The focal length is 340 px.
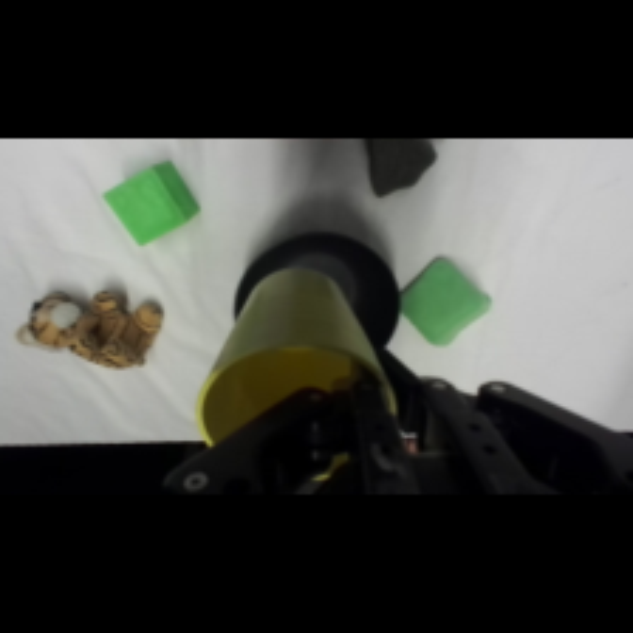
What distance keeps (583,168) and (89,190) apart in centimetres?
51.8

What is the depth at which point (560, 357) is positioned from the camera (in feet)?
1.54

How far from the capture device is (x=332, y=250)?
0.38m

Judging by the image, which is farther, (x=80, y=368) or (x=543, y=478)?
(x=80, y=368)

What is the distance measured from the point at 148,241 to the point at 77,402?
11.82 inches

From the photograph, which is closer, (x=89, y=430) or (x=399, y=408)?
(x=399, y=408)

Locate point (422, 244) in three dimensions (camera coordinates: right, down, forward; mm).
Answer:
(122, -83, 393)

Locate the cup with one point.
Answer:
(289, 348)

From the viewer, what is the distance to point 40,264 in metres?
0.39

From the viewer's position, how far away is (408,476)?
7.5 cm

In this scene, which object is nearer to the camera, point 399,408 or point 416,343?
point 399,408

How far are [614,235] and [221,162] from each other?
44.7 centimetres

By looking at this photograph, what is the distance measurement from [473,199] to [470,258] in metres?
0.07

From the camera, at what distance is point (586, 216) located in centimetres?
38.2

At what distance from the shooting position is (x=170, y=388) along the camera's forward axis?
18.67 inches

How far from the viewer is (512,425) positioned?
0.350 ft

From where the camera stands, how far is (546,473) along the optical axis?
0.10m

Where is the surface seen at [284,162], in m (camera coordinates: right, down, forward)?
(-0.033, -0.158, 0.350)

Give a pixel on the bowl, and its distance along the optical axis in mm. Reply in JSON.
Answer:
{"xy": [323, 261], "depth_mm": 391}
